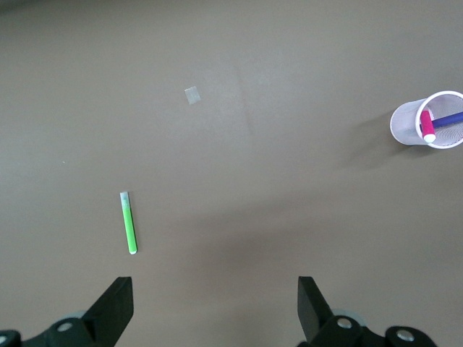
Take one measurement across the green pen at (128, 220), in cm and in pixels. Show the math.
Actual size: about 13.4 cm
Opposite edges: (124, 191), (133, 253)
Apparent size = sqrt((133 - 124)^2 + (253 - 191)^2) = 63 px
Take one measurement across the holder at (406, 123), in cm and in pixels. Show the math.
Actual size: about 8.0 cm
Opposite edges: (426, 97), (426, 145)
Apparent size = 145 - 97 = 48 px
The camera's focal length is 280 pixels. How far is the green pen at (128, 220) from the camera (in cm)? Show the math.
Distance from the camera = focal length * actual size / apparent size = 280 * 13.4 / 63 = 59.6 cm
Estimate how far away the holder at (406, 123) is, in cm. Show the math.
Distance from the camera = focal length * actual size / apparent size = 280 * 8.0 / 48 = 46.7 cm
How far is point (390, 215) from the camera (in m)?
0.56
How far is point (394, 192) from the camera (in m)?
0.55
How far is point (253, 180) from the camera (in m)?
0.56
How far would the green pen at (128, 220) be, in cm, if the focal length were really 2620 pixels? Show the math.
Distance from the camera = focal length * actual size / apparent size = 2620 * 13.4 / 63 = 557.3 cm
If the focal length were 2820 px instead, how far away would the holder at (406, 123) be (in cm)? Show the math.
Distance from the camera = focal length * actual size / apparent size = 2820 * 8.0 / 48 = 470.0 cm
